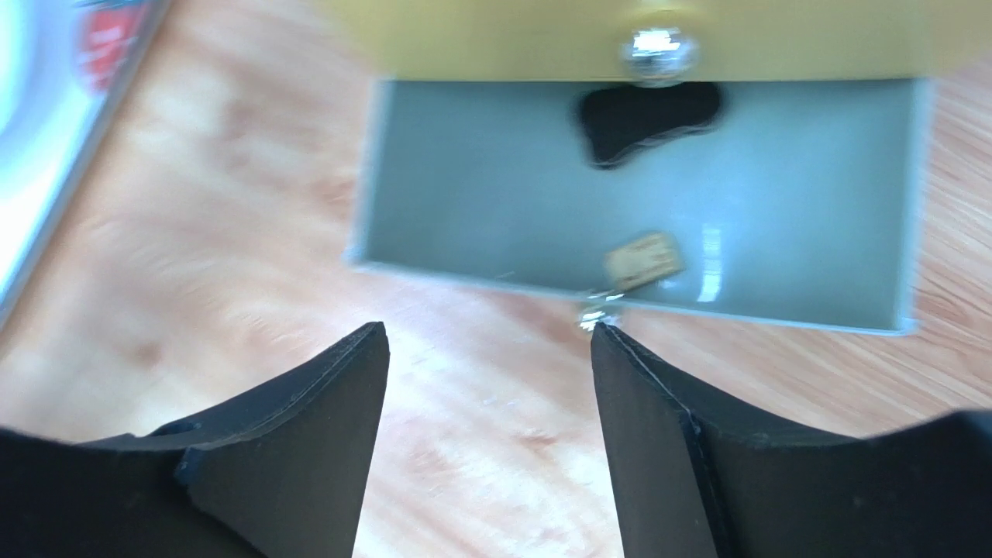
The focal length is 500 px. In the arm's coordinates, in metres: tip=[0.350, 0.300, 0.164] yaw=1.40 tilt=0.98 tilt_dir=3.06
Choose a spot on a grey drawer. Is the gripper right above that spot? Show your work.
Grey drawer: at (758, 211)
Where the gripper would land: (524, 328)
Offset right in the picture ≈ 0.117 m
Offset up in the picture ≈ 0.057 m
Picture right, in the arm's axes = (cos(yaw), sin(yaw)) = (cos(1.40), sin(1.40)) = (0.170, 0.985)
Picture up, in the arm's axes = (-sin(yaw), cos(yaw)) = (-0.985, 0.170)
Move = offset right * picture right + offset up * picture up = 0.117 * (0.170, 0.985) + 0.057 * (-0.985, 0.170) = (-0.036, 0.125) m
Goal = tip + move = (0.350, 0.300) + (-0.036, 0.125) = (0.314, 0.425) m
Length of the move = sqrt((-0.036)^2 + 0.125^2) = 0.130 m
Lined up (within 0.02 m)? 0.130 >= 0.02, so no
